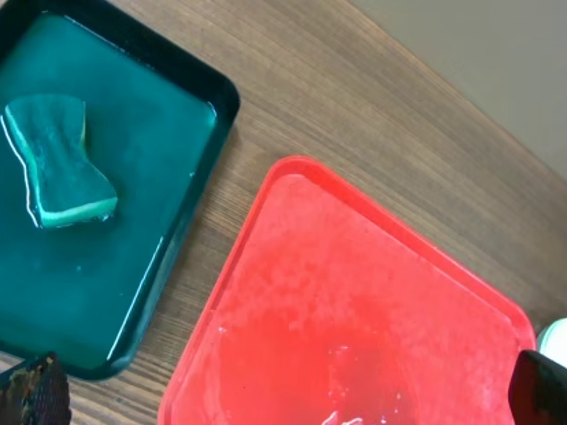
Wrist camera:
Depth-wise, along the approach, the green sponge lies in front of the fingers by 8.4 inches.
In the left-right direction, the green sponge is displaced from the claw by 6.0 inches left.
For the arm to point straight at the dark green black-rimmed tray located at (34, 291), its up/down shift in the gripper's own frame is 4.3 inches down.
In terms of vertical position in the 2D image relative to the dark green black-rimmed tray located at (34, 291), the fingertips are further down.
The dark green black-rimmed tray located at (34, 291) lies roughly 10.8 inches from the fingertips.
